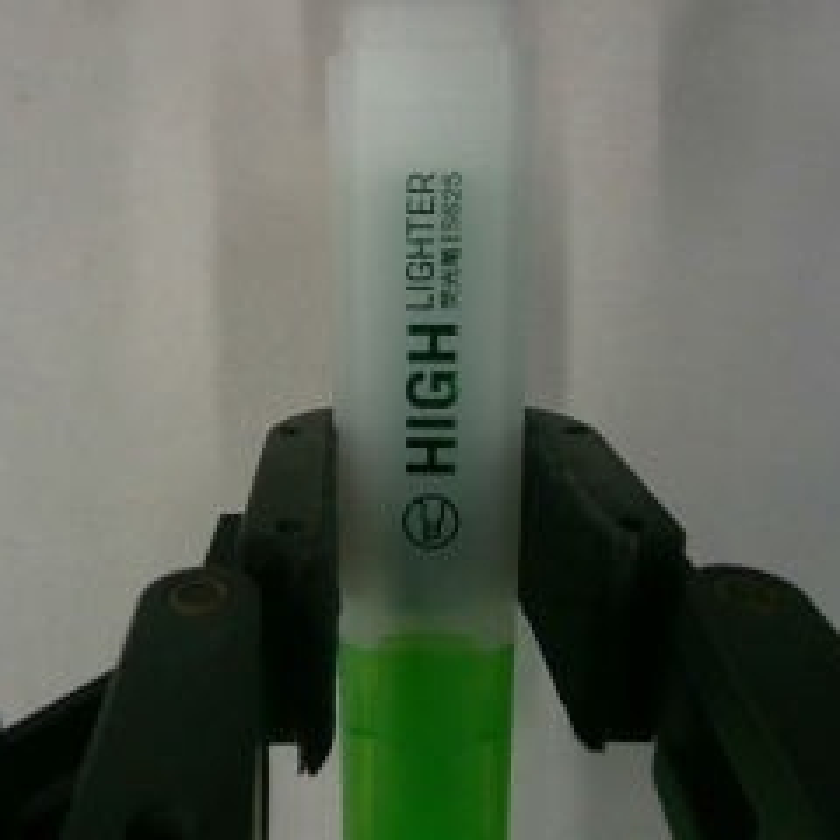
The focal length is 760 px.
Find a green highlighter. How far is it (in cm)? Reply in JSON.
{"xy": [428, 92], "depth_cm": 7.7}
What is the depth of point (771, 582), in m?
0.070
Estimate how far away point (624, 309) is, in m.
0.141
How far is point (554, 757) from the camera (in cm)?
14.4
